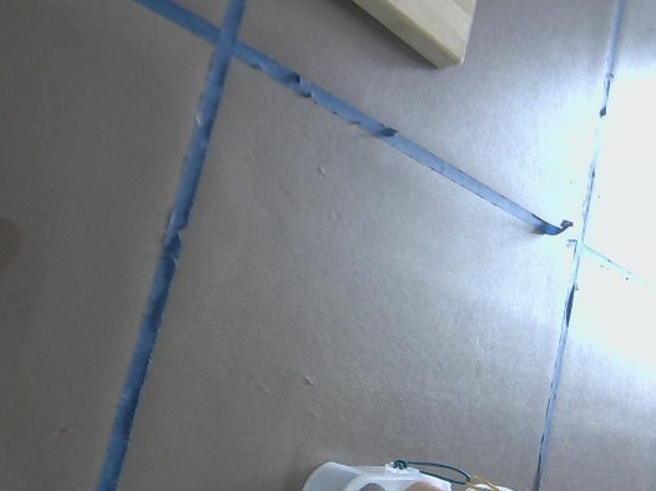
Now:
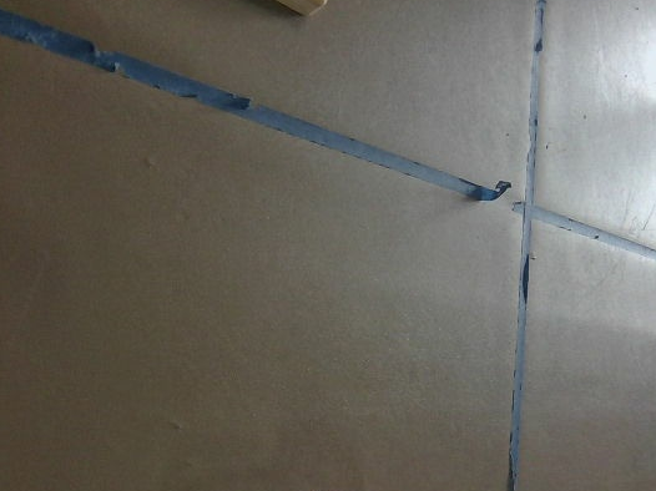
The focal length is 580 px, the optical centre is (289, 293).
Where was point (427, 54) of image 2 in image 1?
[521, 107]
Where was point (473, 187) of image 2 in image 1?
[540, 222]
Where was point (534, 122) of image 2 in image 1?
[592, 174]
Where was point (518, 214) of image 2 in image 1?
[570, 250]
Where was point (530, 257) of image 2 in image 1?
[575, 287]
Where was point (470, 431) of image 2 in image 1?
[513, 427]
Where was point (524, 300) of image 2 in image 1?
[566, 324]
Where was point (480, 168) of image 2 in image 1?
[547, 207]
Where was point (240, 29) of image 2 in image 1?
[394, 73]
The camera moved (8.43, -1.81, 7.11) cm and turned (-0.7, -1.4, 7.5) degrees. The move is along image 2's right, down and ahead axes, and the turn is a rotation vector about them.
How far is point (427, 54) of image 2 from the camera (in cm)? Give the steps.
Same point in image 1: (521, 107)
Lens distortion: small
Corrected for the turn = (521, 107) rotated by (0.7, 1.4, -7.5) degrees = (511, 67)
Shift in x = 511 - 427 = 84 px
Pixels from centre = 511 - 289 = 222 px
Depth = (focal length × move right - pixels from centre × move ahead) / shift = (580 × 8.43 - 222 × 7.11) / 84 = (4889.4 - 1578.42) / 84 = 3310.98 / 84 = 39.4 cm
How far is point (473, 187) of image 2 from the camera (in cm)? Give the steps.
Same point in image 1: (540, 222)
Lens distortion: small
Corrected for the turn = (540, 222) rotated by (0.7, 1.4, -7.5) degrees = (545, 180)
Shift in x = 545 - 473 = 72 px
Pixels from centre = 545 - 289 = 256 px
Depth = (focal length × move right - pixels from centre × move ahead) / shift = (580 × 8.43 - 256 × 7.11) / 72 = (4889.4 - 1820.16) / 72 = 3069.24 / 72 = 42.6 cm
